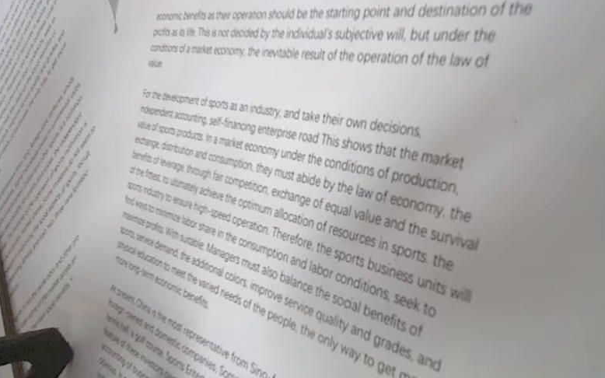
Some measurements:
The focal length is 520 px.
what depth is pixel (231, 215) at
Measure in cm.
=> 16.9
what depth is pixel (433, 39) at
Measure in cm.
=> 12.7
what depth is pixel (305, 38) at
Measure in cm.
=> 15.6
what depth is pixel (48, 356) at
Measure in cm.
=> 21.9
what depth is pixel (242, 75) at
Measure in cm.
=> 17.3
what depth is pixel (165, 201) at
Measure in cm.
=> 19.4
